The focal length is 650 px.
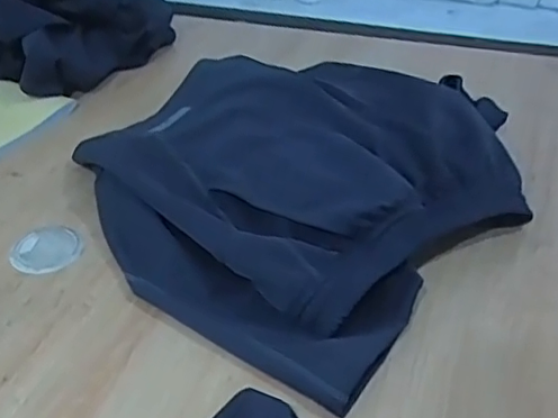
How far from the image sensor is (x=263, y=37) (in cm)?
105.1

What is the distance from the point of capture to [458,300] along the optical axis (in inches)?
21.73

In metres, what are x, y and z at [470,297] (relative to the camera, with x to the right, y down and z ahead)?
(0.151, 0.069, 0.555)

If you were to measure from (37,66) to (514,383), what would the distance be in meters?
0.64

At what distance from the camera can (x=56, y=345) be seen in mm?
505

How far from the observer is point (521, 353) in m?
0.52

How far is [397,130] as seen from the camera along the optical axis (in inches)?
24.97

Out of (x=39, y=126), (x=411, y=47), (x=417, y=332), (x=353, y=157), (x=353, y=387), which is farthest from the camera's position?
(x=411, y=47)

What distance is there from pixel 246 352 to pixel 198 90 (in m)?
0.34

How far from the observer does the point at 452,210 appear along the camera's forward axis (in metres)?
0.59

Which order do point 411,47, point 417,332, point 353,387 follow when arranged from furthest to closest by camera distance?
point 411,47 → point 417,332 → point 353,387

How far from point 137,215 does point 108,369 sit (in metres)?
0.14

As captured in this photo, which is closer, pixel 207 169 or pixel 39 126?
pixel 207 169

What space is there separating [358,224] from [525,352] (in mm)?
150

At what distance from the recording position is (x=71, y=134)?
0.74m

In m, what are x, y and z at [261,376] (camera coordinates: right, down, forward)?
(-0.014, 0.120, 0.485)

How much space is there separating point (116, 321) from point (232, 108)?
0.864 ft

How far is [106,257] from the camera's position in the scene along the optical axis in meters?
0.59

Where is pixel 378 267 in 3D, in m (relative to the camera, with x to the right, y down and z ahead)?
(0.076, 0.045, 0.532)

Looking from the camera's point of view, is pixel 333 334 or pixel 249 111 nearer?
pixel 333 334

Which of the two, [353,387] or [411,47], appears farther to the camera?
[411,47]

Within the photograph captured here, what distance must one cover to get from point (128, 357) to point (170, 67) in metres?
0.58

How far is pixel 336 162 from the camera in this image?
0.59m
